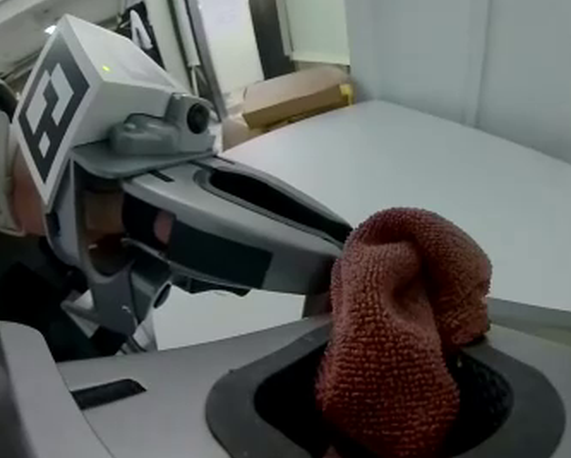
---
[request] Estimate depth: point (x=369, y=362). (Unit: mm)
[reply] 61 mm
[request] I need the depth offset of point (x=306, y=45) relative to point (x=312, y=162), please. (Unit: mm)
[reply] 791 mm
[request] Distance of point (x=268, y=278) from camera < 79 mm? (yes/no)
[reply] no
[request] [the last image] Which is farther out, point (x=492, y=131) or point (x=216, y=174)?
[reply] point (x=492, y=131)
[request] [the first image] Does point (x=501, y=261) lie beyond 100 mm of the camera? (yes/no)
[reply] yes
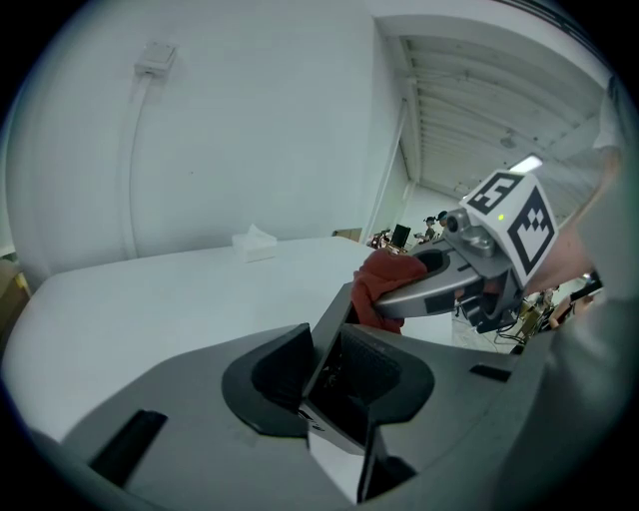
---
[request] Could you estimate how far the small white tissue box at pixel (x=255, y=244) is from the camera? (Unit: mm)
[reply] 372 mm
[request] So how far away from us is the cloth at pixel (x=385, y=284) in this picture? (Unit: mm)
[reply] 142 mm
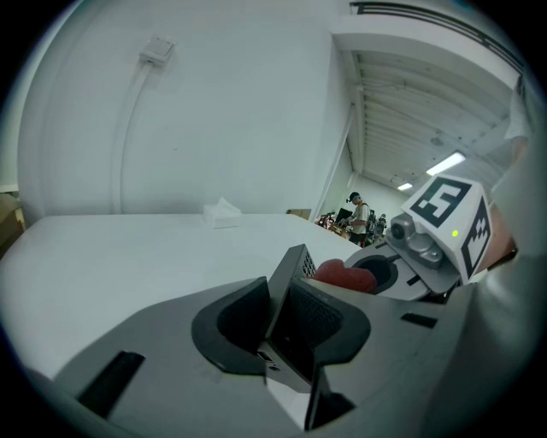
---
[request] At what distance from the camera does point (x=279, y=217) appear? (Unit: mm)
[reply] 690 mm
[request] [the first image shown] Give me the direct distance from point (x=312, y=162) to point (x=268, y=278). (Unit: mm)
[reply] 382 mm
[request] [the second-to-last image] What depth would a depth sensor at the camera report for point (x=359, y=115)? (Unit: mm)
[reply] 790 mm
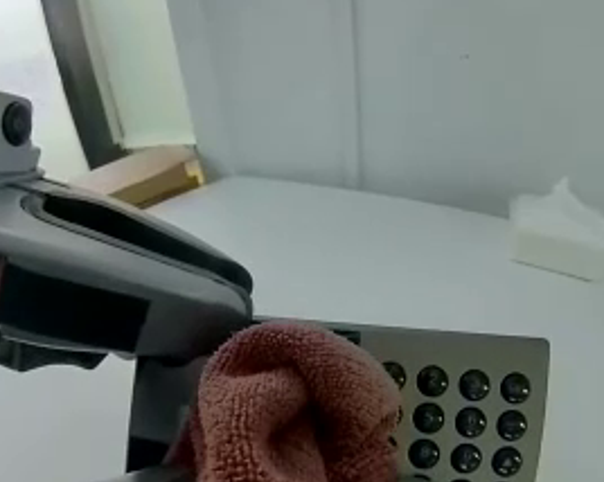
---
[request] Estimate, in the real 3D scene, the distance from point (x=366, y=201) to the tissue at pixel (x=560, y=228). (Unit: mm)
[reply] 287 mm
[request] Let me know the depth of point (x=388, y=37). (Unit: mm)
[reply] 504 mm
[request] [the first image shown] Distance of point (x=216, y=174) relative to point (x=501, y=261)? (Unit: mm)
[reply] 276 mm
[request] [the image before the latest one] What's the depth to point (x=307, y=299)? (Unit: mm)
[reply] 84 mm
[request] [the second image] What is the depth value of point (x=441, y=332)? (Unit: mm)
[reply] 281 mm
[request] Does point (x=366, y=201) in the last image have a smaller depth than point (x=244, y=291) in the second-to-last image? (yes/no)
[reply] no
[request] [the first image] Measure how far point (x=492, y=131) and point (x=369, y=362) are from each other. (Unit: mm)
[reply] 591 mm
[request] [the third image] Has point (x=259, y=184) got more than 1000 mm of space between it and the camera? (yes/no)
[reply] no
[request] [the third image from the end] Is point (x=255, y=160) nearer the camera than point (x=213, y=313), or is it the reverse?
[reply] point (x=213, y=313)
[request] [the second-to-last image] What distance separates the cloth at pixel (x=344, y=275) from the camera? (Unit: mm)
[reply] 104 mm
